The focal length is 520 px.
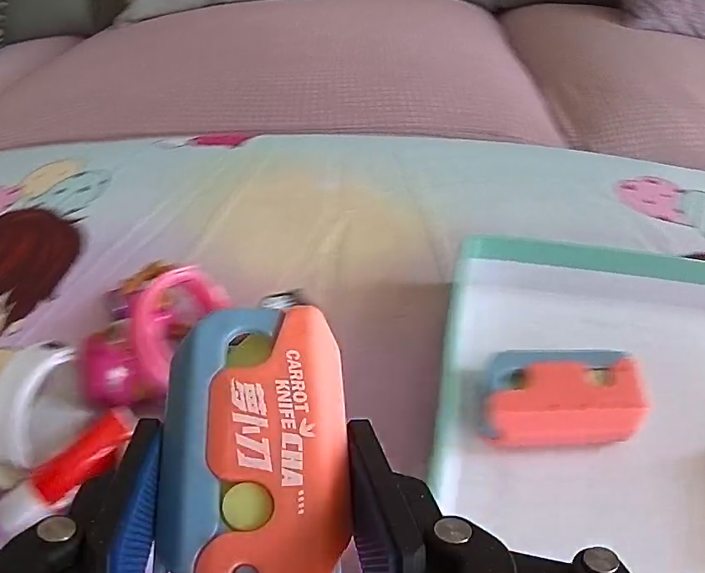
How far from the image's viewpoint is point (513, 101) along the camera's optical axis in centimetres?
46.2

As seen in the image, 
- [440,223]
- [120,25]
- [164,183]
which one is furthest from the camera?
[120,25]

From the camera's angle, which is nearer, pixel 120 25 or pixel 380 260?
pixel 380 260

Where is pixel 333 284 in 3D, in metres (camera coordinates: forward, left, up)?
(0.266, 0.010, 0.001)

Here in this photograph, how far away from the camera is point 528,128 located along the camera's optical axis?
0.43m

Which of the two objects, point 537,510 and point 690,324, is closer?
point 537,510

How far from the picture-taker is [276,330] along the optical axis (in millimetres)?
118

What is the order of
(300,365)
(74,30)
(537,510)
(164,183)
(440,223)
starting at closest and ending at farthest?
(300,365) < (537,510) < (440,223) < (164,183) < (74,30)

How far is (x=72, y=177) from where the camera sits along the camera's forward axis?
358 mm

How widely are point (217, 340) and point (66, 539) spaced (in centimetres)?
5.9

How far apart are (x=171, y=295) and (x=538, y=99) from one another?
0.44 m

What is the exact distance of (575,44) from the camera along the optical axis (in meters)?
0.58

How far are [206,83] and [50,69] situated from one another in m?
0.32

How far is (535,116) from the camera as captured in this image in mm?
455

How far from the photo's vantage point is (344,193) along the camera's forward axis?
32.0cm

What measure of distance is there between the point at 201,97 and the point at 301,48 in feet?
0.46

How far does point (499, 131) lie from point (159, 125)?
0.31 m

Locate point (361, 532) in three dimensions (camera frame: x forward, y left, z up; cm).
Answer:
(9.3, -0.3, -4.8)

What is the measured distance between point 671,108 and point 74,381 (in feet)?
1.83

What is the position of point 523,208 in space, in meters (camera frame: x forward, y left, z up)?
(0.307, -0.108, 0.048)

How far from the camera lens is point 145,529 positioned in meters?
0.08

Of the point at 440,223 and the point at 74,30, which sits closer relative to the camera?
the point at 440,223

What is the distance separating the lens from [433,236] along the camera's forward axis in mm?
288
